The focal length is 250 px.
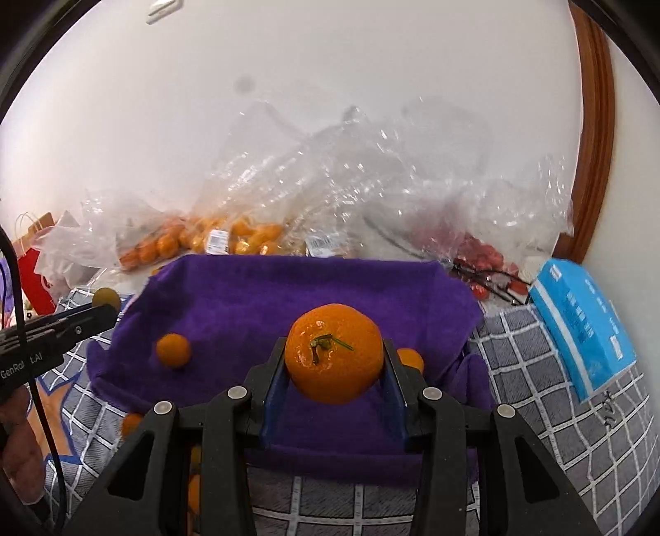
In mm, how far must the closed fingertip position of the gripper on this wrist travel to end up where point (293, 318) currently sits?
132

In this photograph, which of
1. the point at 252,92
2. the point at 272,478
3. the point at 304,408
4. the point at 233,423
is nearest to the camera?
the point at 233,423

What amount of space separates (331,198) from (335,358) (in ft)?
0.754

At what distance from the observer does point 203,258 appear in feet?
0.959

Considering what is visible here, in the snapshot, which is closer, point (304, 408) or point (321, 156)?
point (304, 408)

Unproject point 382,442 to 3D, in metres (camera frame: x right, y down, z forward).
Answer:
(0.034, 0.116, 0.153)

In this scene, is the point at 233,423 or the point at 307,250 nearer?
the point at 233,423

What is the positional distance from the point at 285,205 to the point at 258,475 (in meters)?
0.309

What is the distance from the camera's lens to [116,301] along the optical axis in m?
0.141

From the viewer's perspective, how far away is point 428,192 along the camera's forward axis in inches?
9.04

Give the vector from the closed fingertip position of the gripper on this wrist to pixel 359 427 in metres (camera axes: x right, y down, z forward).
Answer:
(0.017, 0.071, 0.035)

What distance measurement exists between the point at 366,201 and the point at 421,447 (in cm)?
24.0

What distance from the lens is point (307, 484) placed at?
0.132 meters

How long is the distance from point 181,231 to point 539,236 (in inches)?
24.04

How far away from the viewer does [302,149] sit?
312 mm

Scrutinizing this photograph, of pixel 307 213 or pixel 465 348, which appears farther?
pixel 307 213

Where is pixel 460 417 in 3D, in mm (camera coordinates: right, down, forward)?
(38, 42, 63)

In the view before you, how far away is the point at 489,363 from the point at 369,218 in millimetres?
195

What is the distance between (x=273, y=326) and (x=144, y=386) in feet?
0.490

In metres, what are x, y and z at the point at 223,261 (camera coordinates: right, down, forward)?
(-0.135, -0.023, 0.290)

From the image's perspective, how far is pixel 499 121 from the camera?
28.3 centimetres

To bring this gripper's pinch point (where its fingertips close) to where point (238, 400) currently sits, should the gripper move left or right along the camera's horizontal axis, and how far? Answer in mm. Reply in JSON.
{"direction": "left", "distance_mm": 32}

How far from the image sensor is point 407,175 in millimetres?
231

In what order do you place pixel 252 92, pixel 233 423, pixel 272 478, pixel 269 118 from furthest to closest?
pixel 252 92
pixel 269 118
pixel 272 478
pixel 233 423

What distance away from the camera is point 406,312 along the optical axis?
253 mm

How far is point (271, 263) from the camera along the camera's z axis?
0.935 ft

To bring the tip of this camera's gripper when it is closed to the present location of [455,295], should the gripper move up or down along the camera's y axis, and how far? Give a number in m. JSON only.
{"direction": "up", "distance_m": 0.022}
